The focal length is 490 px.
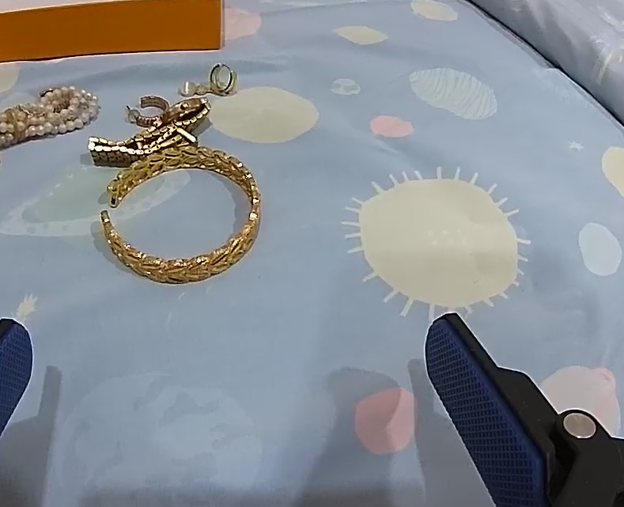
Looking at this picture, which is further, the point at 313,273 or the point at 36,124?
the point at 36,124

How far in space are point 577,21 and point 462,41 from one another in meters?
0.086

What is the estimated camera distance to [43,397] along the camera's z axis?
0.121 meters

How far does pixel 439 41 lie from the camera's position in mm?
282

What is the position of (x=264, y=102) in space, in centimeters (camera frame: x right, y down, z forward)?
(-2.1, -7.0, 21.8)

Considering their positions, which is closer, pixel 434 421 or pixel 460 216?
pixel 434 421

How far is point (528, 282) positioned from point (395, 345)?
60 millimetres

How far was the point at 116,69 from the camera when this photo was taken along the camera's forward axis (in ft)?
0.744

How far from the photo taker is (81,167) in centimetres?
18.0

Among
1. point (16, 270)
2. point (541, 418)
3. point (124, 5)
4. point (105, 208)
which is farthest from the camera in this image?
point (124, 5)

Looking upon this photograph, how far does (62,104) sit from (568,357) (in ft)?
0.772

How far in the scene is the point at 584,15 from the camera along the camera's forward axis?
0.902 ft

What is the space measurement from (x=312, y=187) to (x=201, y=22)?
4.79 inches

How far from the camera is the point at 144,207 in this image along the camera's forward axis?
6.73 inches

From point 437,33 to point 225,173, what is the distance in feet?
0.636

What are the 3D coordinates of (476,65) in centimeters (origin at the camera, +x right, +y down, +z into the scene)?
(10.3, -10.8, 26.8)

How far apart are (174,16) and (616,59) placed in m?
0.263

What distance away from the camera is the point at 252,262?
16.2cm

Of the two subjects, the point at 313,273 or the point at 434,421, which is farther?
the point at 313,273

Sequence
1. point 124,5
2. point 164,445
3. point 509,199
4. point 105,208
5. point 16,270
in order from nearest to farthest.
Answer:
1. point 164,445
2. point 16,270
3. point 105,208
4. point 509,199
5. point 124,5

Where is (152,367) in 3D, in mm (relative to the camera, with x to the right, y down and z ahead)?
(-45, 34, 134)

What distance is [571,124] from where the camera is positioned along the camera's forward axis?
0.783 feet

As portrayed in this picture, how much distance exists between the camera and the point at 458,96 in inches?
9.49
